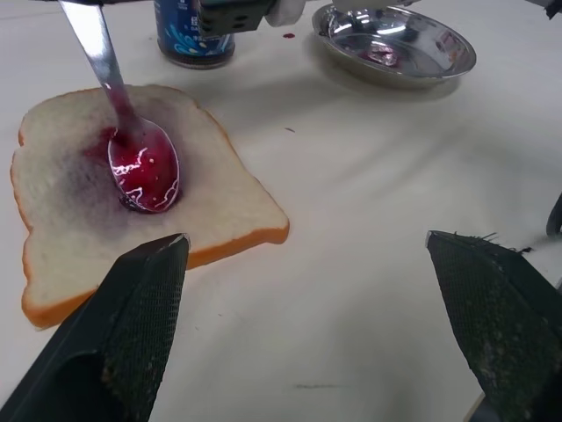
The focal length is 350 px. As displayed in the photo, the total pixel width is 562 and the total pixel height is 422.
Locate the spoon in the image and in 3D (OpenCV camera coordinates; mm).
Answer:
[132, 149], at (-63, -28, 147)

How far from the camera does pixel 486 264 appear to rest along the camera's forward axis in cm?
7.3

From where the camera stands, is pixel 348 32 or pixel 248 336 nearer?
pixel 248 336

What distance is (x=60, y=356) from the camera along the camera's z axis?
5.5 centimetres

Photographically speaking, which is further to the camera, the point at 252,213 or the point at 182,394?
the point at 252,213

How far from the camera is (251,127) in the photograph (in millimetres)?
226

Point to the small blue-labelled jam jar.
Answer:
(193, 34)

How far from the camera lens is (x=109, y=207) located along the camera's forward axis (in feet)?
0.51

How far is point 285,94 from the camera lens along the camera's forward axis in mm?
259

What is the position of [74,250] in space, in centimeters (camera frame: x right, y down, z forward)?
(-8.3, 1.4, 13.9)

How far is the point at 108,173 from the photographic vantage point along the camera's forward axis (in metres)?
0.17

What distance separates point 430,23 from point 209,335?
35.1cm

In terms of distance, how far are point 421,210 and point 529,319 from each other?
5.68 inches

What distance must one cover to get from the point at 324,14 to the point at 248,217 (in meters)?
0.25

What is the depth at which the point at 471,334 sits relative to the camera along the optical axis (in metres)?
0.08

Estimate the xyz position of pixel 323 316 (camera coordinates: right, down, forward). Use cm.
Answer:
(1.8, 4.3, 14.8)

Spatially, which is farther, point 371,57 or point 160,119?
point 371,57

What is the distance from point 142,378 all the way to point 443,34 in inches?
14.66

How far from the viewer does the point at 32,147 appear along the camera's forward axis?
0.17 metres
